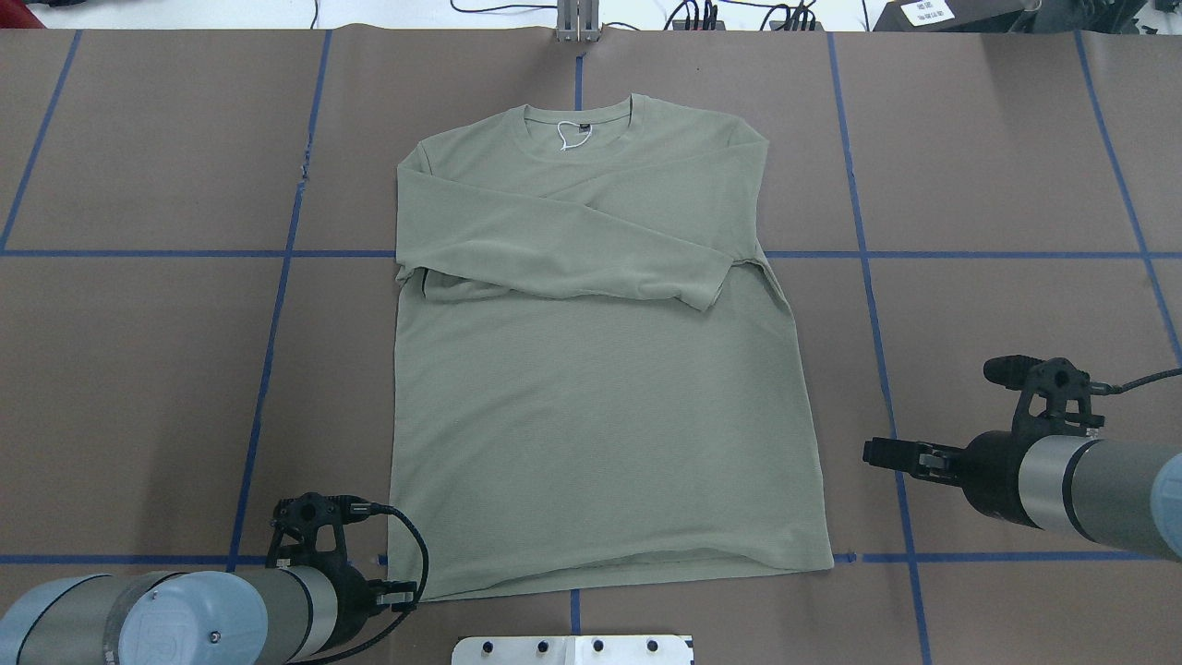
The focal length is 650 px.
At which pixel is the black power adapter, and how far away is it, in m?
(897, 15), 1.114 m
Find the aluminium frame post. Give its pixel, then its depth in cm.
(577, 19), 99.0 cm
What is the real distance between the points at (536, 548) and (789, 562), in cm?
29.6
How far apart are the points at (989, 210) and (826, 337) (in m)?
0.327
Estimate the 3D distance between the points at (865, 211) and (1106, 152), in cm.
39.7
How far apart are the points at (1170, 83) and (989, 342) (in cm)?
58.9
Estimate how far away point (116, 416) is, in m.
0.815
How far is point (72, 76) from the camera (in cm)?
99.5
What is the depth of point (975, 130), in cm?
98.1
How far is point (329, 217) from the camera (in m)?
0.916
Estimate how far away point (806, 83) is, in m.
1.014
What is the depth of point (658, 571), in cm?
75.0
